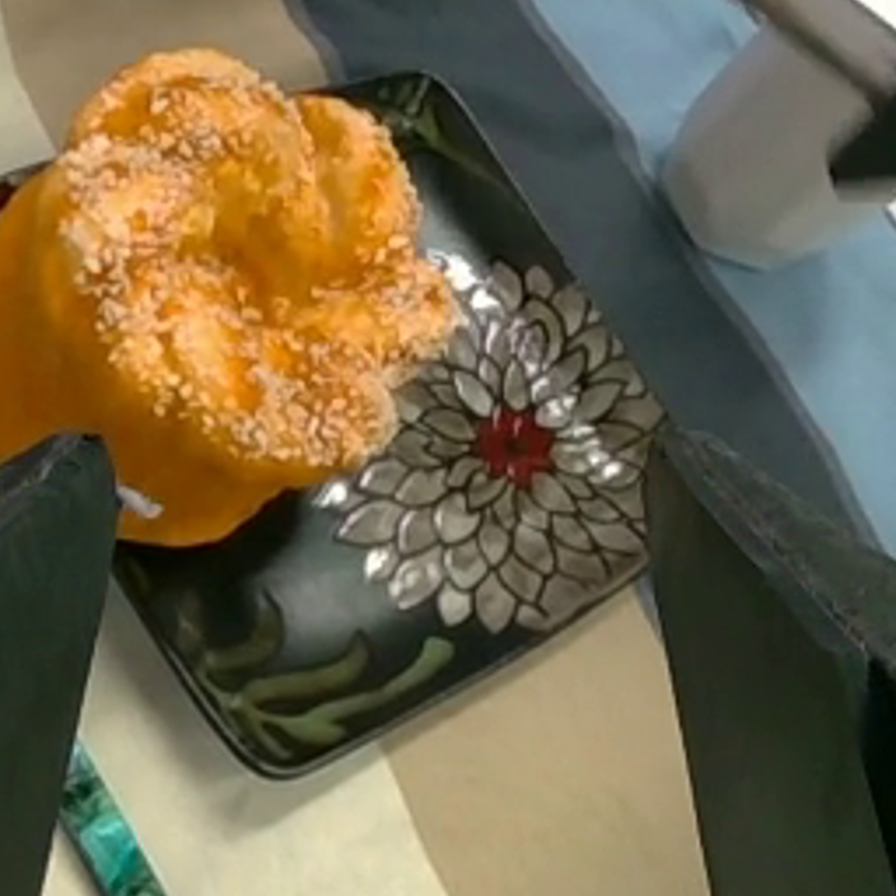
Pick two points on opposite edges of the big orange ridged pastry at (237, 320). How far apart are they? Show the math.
Actual span ≈ 10.4 cm
Edges: (23, 188), (393, 416)
Apparent span = √((393 - 23)² + (416 - 188)²) = 435 px
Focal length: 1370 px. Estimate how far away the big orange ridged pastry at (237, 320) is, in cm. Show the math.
Depth = focal length × actual span / apparent span = 1370 × 10.4 / 435 = 32.8 cm
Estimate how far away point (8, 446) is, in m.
0.342
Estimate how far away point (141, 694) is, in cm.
36.0
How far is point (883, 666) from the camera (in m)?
0.080
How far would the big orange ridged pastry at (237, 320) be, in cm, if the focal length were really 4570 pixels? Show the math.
Depth = focal length × actual span / apparent span = 4570 × 10.4 / 435 = 109.3 cm
